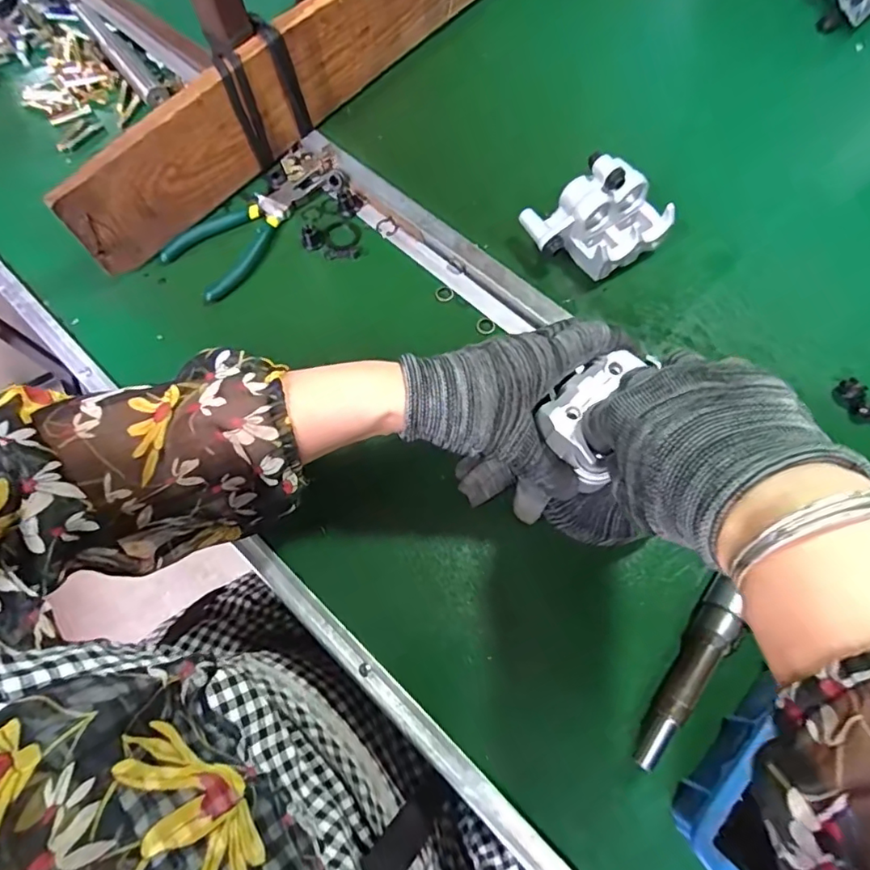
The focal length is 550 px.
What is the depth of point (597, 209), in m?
0.41
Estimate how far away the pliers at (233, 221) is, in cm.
48.7
